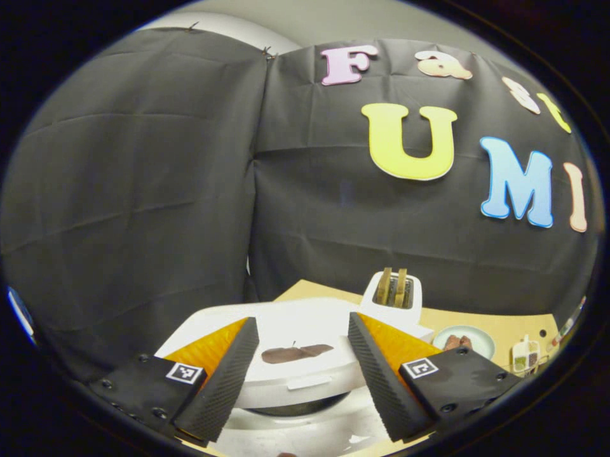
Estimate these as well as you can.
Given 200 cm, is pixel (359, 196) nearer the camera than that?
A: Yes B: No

A: Yes

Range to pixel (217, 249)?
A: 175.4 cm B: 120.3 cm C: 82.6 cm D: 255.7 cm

C: 82.6 cm

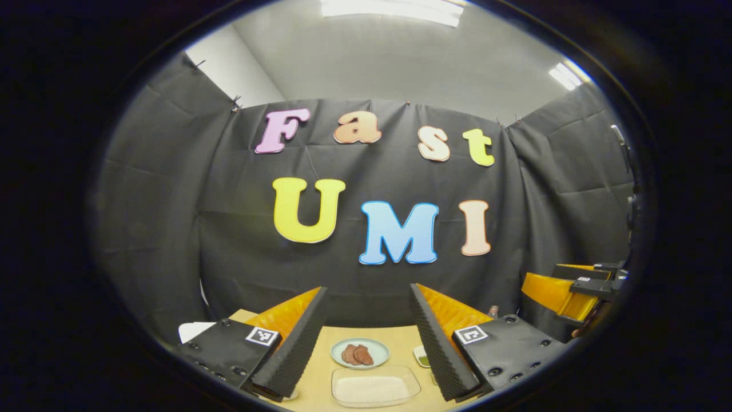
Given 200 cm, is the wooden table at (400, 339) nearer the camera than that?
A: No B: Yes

B: Yes

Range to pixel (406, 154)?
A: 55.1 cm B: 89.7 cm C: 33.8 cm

B: 89.7 cm

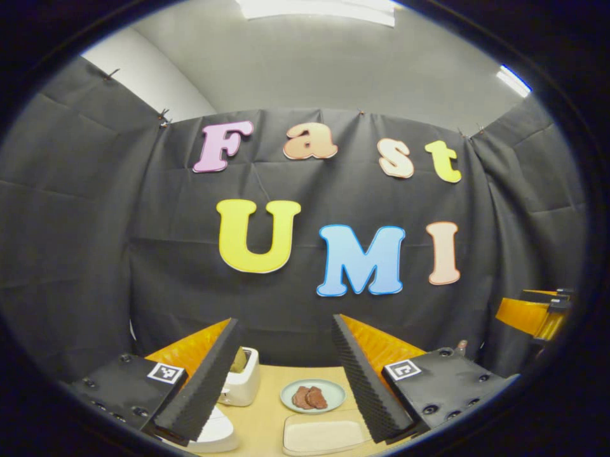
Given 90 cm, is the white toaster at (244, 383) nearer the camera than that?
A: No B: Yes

B: Yes

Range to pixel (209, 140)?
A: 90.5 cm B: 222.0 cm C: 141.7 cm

A: 90.5 cm

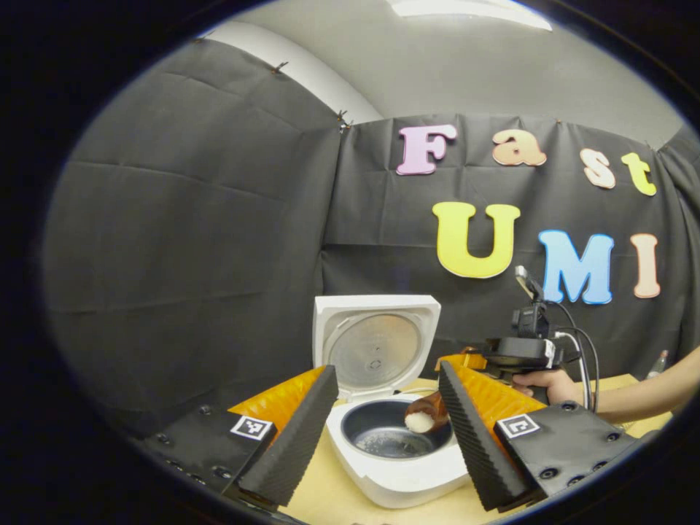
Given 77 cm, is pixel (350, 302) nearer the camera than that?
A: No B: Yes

B: Yes

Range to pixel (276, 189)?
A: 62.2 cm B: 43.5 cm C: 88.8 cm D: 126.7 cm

C: 88.8 cm

